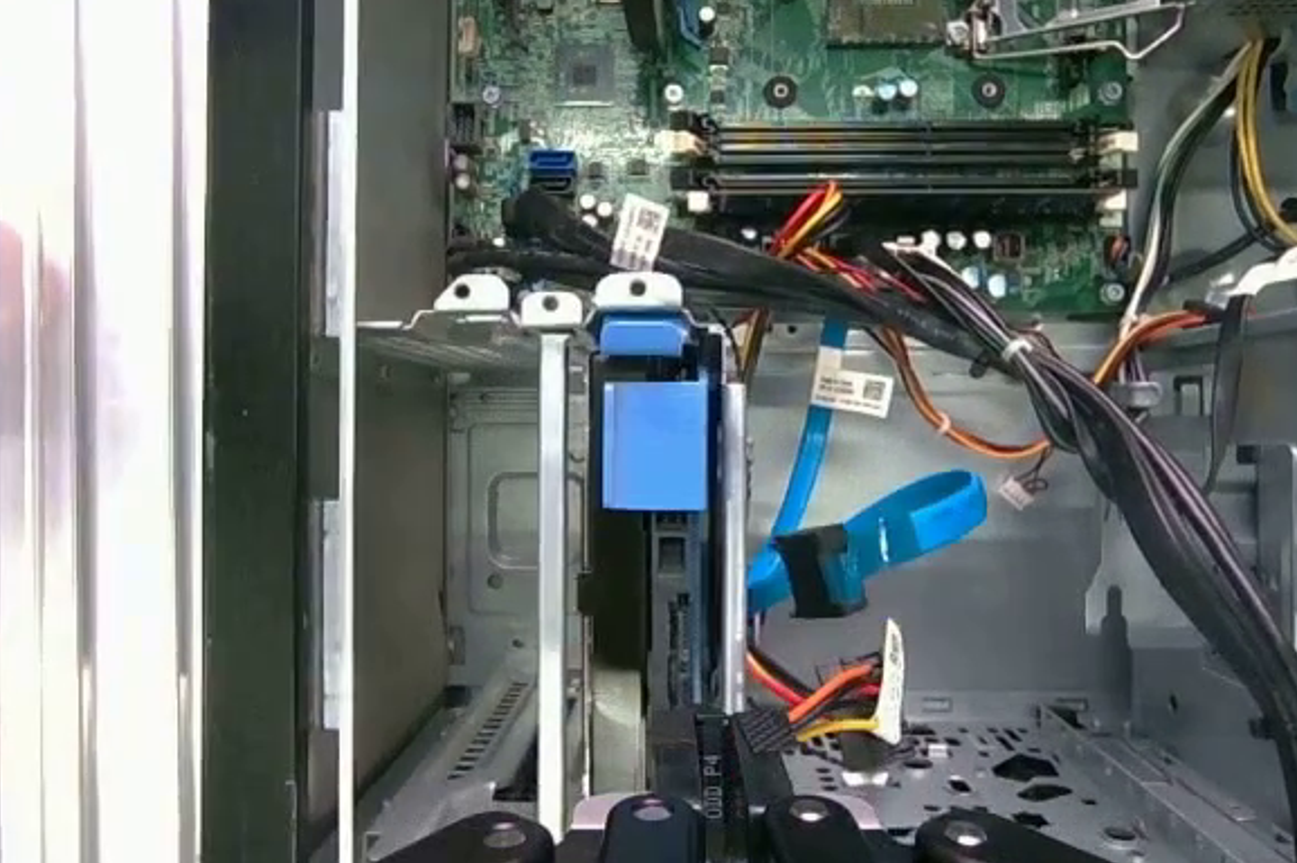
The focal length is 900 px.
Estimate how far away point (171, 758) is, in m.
0.35
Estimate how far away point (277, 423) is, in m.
0.17
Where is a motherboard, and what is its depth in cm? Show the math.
Position in the image: (704, 39)
Opposite edges: (452, 87), (1129, 87)
Size in pixels = 1129 − 452 = 677 px
True size ≈ 24.5 cm
Distance from the camera = focal length × true size ÷ size in pixels = 900 × 24.5 ÷ 677 = 32.6 cm
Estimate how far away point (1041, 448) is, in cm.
31.2
